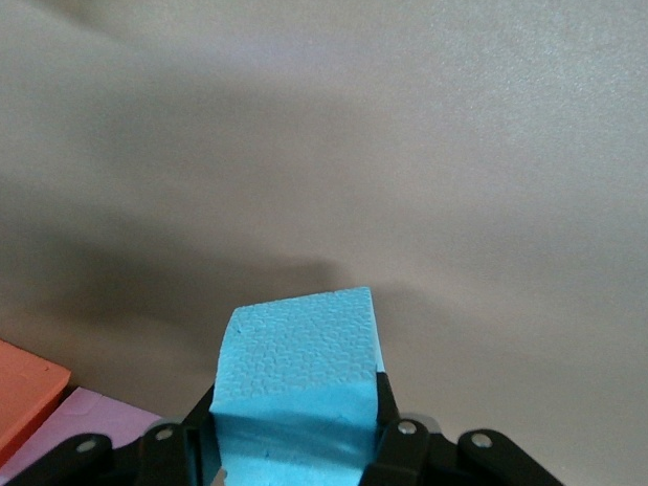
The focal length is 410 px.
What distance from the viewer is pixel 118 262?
212 mm

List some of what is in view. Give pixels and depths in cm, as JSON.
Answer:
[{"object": "blue block", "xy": [299, 372], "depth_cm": 12.3}]

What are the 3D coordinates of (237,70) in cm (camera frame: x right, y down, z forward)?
(-3.7, -7.4, 17.4)

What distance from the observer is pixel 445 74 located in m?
0.168

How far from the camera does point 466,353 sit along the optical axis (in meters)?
0.215

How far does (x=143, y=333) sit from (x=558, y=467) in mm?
255

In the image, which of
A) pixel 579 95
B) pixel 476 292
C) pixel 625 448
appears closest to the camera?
pixel 579 95

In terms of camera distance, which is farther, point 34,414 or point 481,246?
point 34,414

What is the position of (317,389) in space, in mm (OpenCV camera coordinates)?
(-2, 42, 116)

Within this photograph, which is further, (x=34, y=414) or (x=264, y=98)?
(x=34, y=414)

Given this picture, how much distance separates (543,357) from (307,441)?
152 millimetres

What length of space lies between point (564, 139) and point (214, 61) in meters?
0.155

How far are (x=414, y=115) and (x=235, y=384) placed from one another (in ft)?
0.424

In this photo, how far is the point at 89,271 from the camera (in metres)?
0.215

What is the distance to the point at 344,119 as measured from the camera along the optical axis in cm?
17.8

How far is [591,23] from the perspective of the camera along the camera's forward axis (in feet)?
0.515

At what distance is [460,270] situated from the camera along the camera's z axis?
0.651 ft

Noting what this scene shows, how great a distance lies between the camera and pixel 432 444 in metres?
0.111
